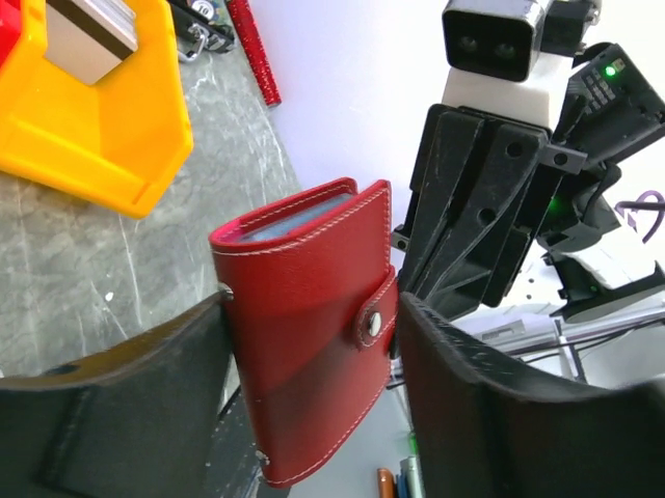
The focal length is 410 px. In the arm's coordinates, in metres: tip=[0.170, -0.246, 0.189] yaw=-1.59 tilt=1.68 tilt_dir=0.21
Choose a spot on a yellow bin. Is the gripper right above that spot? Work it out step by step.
Yellow bin: pixel (109, 142)
Spot straight below the gripper: (315, 299)
Error right in the image ≈ -0.062 m
Error up in the image ≈ 0.192 m
Image right, in the arm's axes = (cos(yaw), sin(yaw)) = (cos(-1.59), sin(-1.59)) = (-0.019, -1.000)
Image up, in the arm's axes = (-sin(yaw), cos(yaw)) = (1.000, -0.019)
Move = error right × image right + error up × image up = -0.062 × (-0.019, -1.000) + 0.192 × (1.000, -0.019) = (0.193, 0.058) m
New position = tip + move = (0.170, -0.246) + (0.193, 0.058) = (0.363, -0.188) m
Distance to move = √(0.193² + 0.058²) = 0.202 m
Lined up (within 0.02 m)? 0.202 ≥ 0.02, so no
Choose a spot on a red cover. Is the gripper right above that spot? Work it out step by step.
Red cover: pixel (310, 287)
Spot straight below the gripper: (315, 299)
Error right in the image ≈ -0.015 m
Error up in the image ≈ -0.012 m, after correcting for the viewing angle (in raw pixels, the point is above the landing spot)
Image right, in the arm's axes = (cos(yaw), sin(yaw)) = (cos(-1.59), sin(-1.59)) = (-0.019, -1.000)
Image up, in the arm's axes = (-sin(yaw), cos(yaw)) = (1.000, -0.019)
Move = error right × image right + error up × image up = -0.015 × (-0.019, -1.000) + (-0.012) × (1.000, -0.019) = (-0.012, 0.015) m
New position = tip + move = (0.170, -0.246) + (-0.012, 0.015) = (0.158, -0.231) m
Distance to move = √((-0.012)² + 0.015²) = 0.019 m
Lined up (within 0.02 m)? 0.019 < 0.02, so yes
